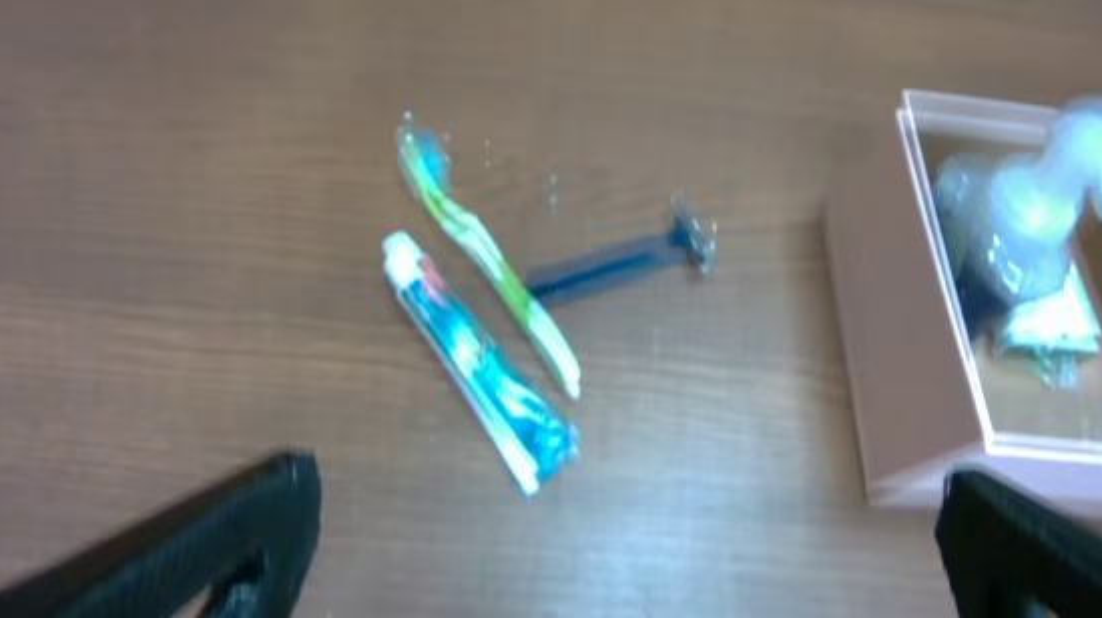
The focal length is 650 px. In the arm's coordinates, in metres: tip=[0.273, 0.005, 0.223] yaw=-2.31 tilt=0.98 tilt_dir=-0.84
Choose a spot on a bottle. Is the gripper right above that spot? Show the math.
Bottle: at (1012, 199)
Where the gripper would land: (543, 582)
Gap right in the picture ~ 0.186 m
Gap up in the picture ~ 0.146 m
Picture right, in the arm's axes = (cos(yaw), sin(yaw)) = (cos(-2.31), sin(-2.31)) = (-0.674, -0.739)
Picture up, in the arm's axes = (-sin(yaw), cos(yaw)) = (0.739, -0.674)
Move = gap right * picture right + gap up * picture up = 0.186 * (-0.674, -0.739) + 0.146 * (0.739, -0.674) = (-0.017, -0.236) m
Goal = tip + move = (0.273, 0.005) + (-0.017, -0.236) = (0.256, -0.231) m
Length of the move = sqrt((-0.017)**2 + (-0.236)**2) = 0.237 m
Lined up (within 0.02 m)? 0.237 >= 0.02, so no
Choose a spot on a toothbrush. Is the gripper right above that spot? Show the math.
Toothbrush: at (424, 157)
Where the gripper would land: (543, 582)
Gap right in the picture ~ -0.091 m
Gap up in the picture ~ 0.235 m
Picture right, in the arm's axes = (cos(yaw), sin(yaw)) = (cos(-2.31), sin(-2.31)) = (-0.674, -0.739)
Picture up, in the arm's axes = (-sin(yaw), cos(yaw)) = (0.739, -0.674)
Move = gap right * picture right + gap up * picture up = -0.091 * (-0.674, -0.739) + 0.235 * (0.739, -0.674) = (0.235, -0.091) m
Goal = tip + move = (0.273, 0.005) + (0.235, -0.091) = (0.508, -0.086) m
Length of the move = sqrt(0.235**2 + (-0.091)**2) = 0.252 m
Lined up (within 0.02 m)? 0.252 >= 0.02, so no
